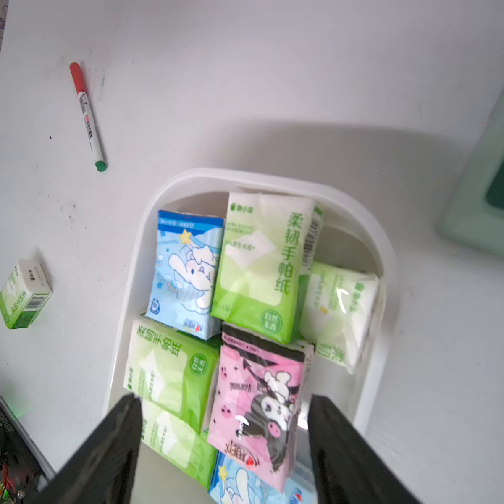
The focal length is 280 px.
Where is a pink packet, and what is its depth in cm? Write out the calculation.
Location: (258, 393)
Opposite edges: (245, 467), (268, 341)
Size in the image = √((268 − 245)² + (467 − 341)²) = 128 px
Actual size ≈ 6.9 cm
Depth = focal length × actual size ÷ size in the image = 280 × 6.9 ÷ 128 = 15.1 cm
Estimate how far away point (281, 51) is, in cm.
21.8
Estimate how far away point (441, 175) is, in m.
0.17
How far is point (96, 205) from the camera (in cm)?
32.4
